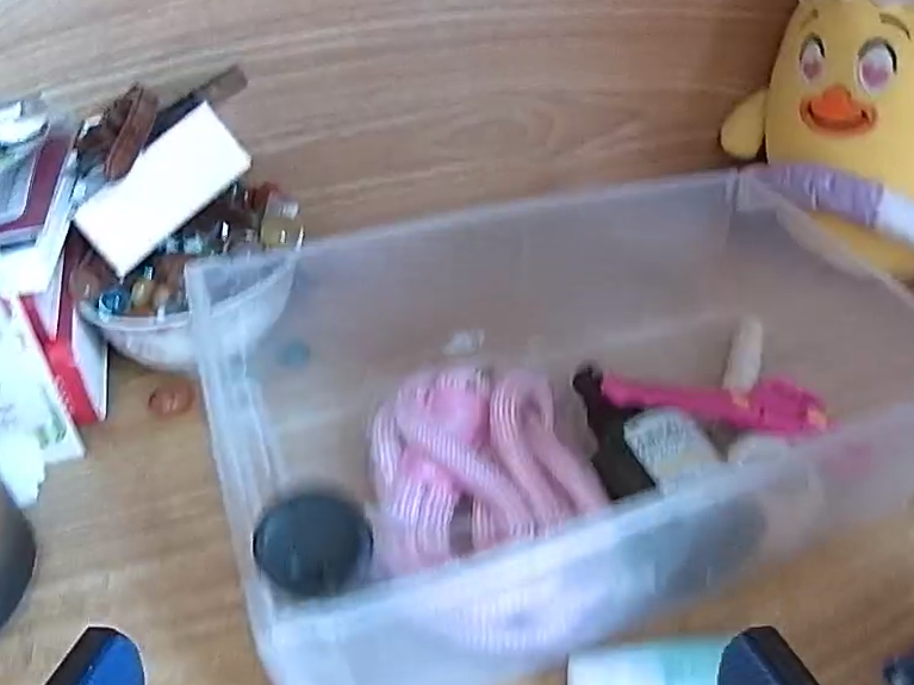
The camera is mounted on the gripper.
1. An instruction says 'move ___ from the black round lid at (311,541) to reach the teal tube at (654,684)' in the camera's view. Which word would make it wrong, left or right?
Left.
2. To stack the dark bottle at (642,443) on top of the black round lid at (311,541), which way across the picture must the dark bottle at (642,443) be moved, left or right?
Left.
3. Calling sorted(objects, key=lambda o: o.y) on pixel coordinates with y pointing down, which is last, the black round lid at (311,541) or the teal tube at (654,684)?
The teal tube.
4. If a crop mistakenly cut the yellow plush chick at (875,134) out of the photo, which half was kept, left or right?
Left.
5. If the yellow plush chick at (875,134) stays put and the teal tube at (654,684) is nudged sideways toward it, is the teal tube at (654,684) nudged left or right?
Right.
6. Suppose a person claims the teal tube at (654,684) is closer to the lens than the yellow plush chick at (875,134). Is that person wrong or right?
Right.
